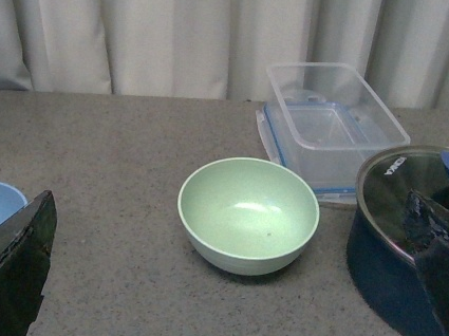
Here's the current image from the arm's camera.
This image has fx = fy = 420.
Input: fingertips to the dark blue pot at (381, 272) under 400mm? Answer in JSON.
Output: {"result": true}
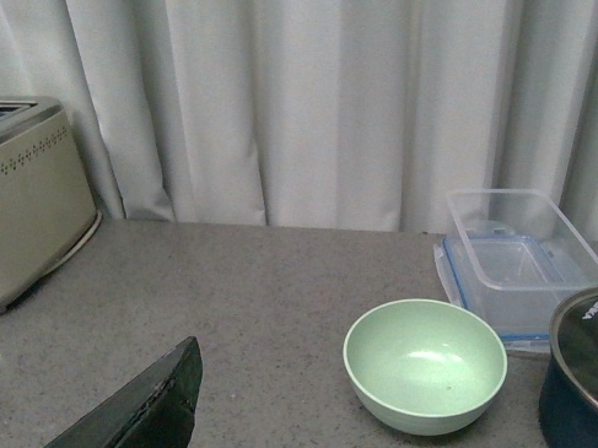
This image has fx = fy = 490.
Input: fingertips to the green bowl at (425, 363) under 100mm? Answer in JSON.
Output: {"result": false}
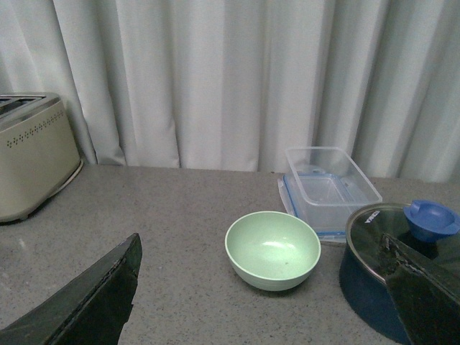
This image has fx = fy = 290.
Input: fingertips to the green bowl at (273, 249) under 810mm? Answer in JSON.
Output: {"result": true}
